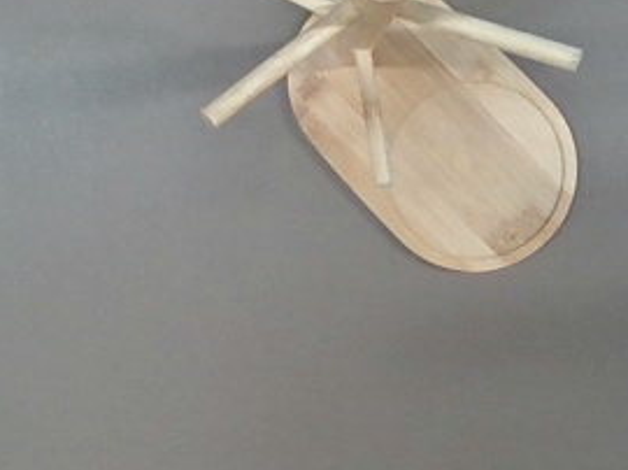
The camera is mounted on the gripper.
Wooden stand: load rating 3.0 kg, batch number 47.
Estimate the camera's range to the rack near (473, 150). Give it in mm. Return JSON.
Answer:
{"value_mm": 605}
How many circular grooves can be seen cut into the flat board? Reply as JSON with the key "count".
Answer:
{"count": 1}
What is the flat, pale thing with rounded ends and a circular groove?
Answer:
It looks like a wooden base or small board, with pegs sticking out above it.
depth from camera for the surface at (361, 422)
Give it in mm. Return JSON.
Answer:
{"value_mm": 633}
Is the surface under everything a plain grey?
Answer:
Yes, it is a plain grey surface.
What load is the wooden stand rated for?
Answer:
3.0 kg
